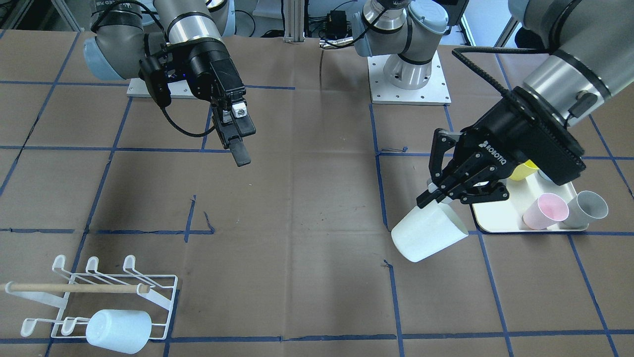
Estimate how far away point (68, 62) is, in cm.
110.1
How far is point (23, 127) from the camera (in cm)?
97.2
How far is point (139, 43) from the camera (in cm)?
60.1
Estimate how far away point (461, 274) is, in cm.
82.6
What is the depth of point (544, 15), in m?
0.401
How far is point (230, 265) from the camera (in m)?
0.805
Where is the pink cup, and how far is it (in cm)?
(550, 209), 87.3 cm
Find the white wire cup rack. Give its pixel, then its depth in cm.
(86, 295), 75.3 cm
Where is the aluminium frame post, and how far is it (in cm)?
(293, 10), 109.0 cm
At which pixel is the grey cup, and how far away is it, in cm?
(586, 207), 88.0 cm
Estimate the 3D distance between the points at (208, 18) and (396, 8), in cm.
50.7
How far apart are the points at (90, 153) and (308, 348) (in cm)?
76.7
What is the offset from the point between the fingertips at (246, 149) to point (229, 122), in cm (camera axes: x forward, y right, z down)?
2.7, -3.2, -4.4
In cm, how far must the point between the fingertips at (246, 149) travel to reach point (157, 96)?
15.9
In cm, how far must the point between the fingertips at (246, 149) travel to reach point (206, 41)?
17.1
